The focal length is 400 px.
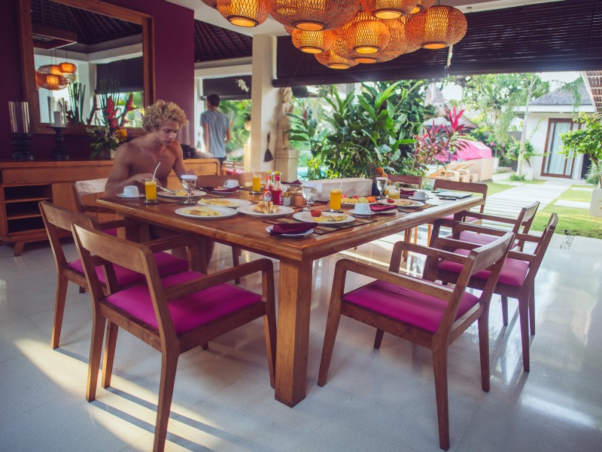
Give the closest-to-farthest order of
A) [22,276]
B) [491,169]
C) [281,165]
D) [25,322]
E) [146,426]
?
1. [146,426]
2. [25,322]
3. [22,276]
4. [281,165]
5. [491,169]

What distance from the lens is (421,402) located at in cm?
168

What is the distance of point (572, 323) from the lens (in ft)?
8.08

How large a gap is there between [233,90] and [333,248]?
8.01m

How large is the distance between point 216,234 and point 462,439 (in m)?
1.23

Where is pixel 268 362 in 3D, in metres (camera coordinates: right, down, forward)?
(-0.15, 0.64, 1.85)

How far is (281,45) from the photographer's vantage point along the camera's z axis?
615 centimetres

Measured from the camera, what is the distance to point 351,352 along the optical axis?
207 centimetres

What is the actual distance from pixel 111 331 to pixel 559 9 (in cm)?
481

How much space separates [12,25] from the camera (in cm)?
366

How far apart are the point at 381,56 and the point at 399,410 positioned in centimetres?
223

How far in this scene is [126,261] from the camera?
1263 mm

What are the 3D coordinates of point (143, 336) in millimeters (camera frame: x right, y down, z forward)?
(-563, 394, 1437)

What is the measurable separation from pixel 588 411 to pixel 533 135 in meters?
12.4

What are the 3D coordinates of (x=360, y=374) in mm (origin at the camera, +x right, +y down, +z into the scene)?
(280, 702, 1868)

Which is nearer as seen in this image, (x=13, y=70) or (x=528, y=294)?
(x=528, y=294)

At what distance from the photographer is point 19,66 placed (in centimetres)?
375

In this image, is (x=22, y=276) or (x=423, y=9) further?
(x=22, y=276)

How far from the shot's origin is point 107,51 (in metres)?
4.26

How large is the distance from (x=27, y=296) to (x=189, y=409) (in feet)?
5.47

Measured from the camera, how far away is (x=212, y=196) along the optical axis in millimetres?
2469

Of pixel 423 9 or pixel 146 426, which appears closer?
pixel 146 426

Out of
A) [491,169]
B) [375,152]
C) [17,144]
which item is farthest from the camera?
[491,169]
